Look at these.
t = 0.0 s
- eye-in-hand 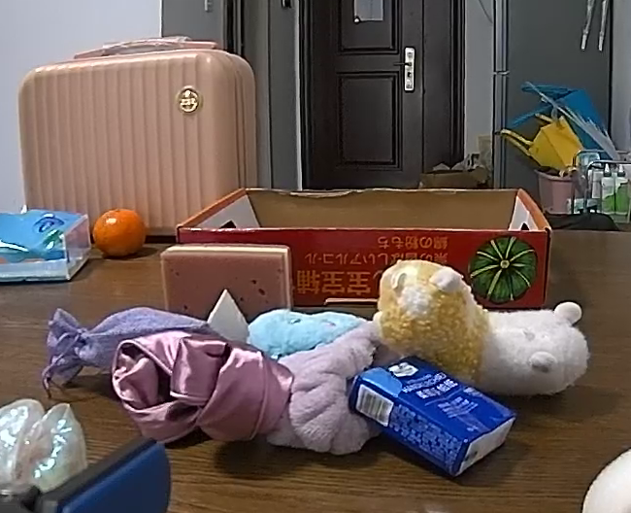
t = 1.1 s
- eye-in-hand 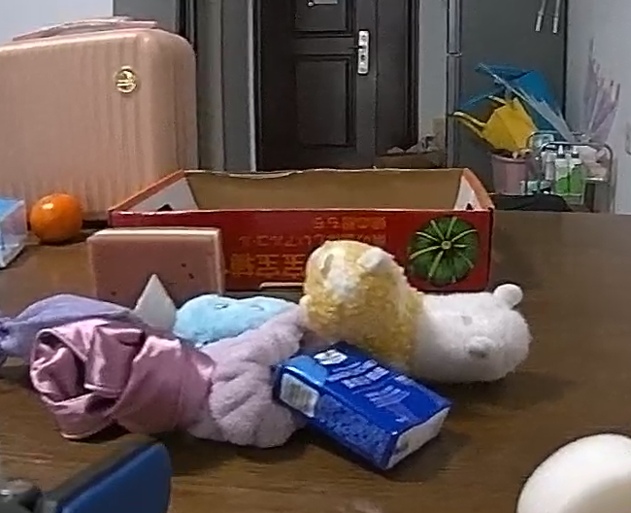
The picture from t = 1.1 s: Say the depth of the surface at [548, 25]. Approximately 304.6 cm.
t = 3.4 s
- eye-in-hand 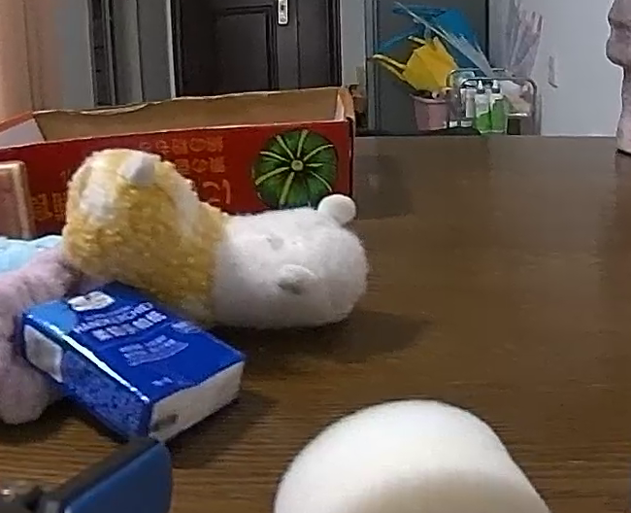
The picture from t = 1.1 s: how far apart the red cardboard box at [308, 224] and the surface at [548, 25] Approximately 286.8 cm.
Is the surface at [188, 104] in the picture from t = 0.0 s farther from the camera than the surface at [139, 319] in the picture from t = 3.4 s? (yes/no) Yes.
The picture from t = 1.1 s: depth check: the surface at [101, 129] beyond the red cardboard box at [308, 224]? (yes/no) Yes.
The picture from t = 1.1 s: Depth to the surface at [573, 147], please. Approximately 214.2 cm.
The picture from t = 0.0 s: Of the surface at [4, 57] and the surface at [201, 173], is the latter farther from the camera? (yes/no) No.
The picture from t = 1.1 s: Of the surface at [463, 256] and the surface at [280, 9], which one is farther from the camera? The surface at [280, 9].
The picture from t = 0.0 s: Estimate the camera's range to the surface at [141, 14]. Approximately 298.9 cm.
